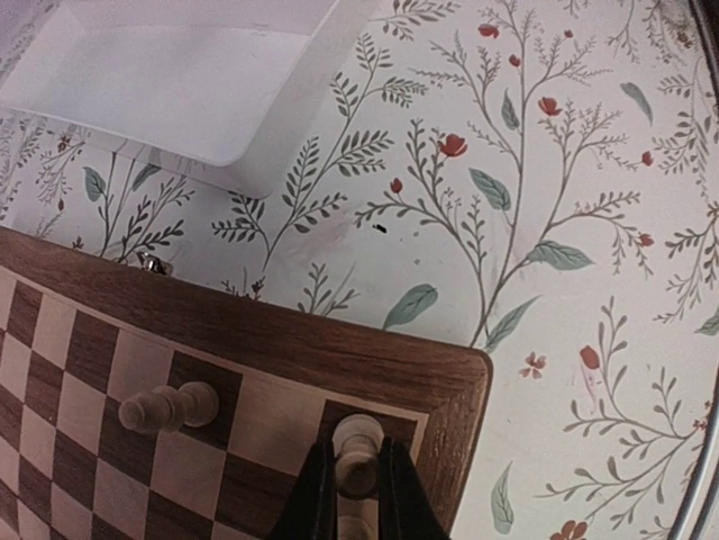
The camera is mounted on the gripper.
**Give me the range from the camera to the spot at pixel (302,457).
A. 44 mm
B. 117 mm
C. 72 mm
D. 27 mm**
B. 117 mm

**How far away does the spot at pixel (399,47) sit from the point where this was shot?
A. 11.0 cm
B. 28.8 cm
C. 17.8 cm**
C. 17.8 cm

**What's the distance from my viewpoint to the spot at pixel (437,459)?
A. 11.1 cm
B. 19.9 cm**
A. 11.1 cm

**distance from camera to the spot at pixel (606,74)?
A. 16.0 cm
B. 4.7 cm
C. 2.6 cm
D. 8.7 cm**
A. 16.0 cm

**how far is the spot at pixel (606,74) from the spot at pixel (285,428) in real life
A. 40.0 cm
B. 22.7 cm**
B. 22.7 cm

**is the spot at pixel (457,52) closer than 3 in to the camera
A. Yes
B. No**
B. No

